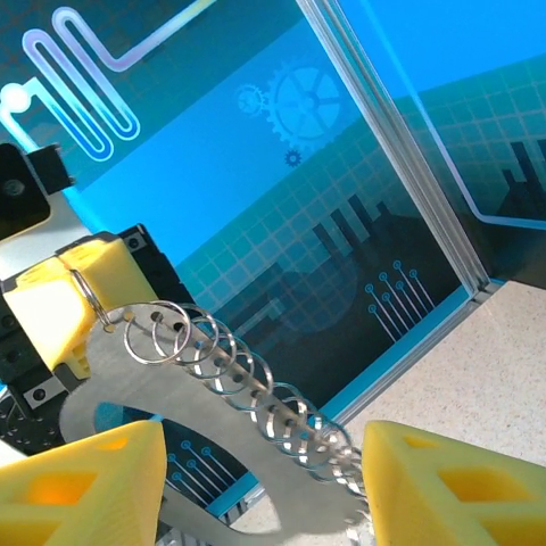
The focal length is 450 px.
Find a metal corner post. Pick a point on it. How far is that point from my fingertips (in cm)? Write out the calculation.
Where the fingertips would meet: pixel (263, 442), depth ≈ 9.3 cm
Metal corner post: pixel (468, 261), depth ≈ 89.2 cm
Ahead = object depth − fingertip depth = 89.2 − 9.3 = 79.9 cm
Right of the fingertips ≈ 42.5 cm
Down from the fingertips ≈ -6.8 cm
Total distance = √(ahead² + right² + down²) = √(79.9² + 42.5² + (-6.8)²) = 90.8 cm
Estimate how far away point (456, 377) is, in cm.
74.2
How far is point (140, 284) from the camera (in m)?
0.180
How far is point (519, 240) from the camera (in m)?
0.745
